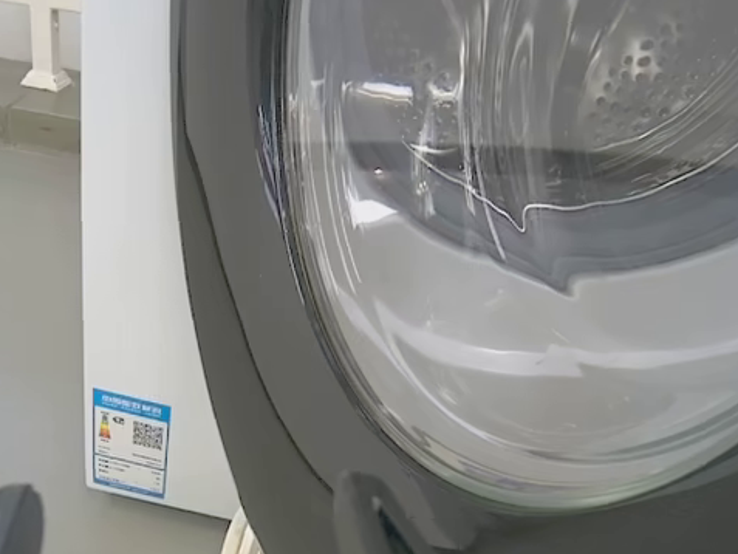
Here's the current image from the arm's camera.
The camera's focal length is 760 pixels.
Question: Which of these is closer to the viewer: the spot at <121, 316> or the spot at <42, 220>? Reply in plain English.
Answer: The nearer to the camera, of the spot at <121, 316> and the spot at <42, 220>, is the spot at <121, 316>.

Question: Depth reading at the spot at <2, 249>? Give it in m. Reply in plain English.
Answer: Measured from the camera, the spot at <2, 249> is 0.912 m away.

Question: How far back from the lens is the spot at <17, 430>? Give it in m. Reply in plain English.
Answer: The depth at the spot at <17, 430> is 0.645 m.

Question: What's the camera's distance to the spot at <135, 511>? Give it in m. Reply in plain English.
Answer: In this image, the depth of the spot at <135, 511> is roughly 0.599 m.

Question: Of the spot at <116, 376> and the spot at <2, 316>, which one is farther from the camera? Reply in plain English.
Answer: As for the spot at <2, 316> and the spot at <116, 376>, the farther away is the spot at <2, 316>.

